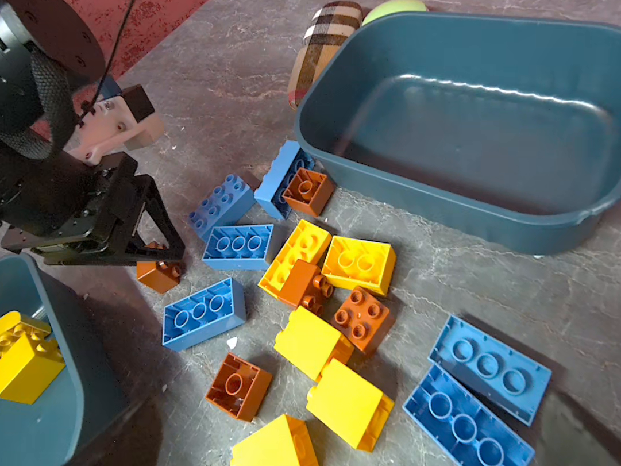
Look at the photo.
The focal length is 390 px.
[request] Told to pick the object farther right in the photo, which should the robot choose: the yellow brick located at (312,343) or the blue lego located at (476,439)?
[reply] the blue lego
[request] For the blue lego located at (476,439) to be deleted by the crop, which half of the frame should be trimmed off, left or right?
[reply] right
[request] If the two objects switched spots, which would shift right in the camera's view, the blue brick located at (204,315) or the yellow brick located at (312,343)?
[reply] the blue brick
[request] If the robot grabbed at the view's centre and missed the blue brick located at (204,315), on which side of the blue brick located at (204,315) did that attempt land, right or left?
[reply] right
